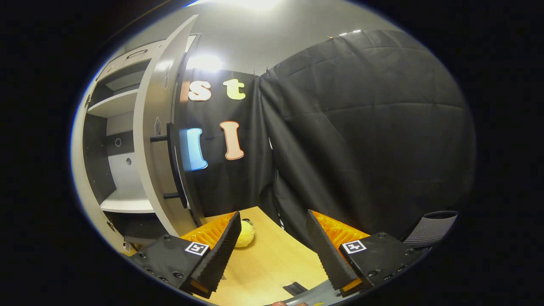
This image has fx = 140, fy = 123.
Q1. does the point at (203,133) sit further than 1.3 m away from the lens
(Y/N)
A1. N

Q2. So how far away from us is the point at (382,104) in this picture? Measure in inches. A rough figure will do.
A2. About 15 in

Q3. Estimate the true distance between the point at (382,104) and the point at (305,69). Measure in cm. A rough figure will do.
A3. About 54 cm

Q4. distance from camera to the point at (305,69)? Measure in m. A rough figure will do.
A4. About 0.68 m

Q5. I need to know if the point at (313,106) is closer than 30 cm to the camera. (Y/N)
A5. N

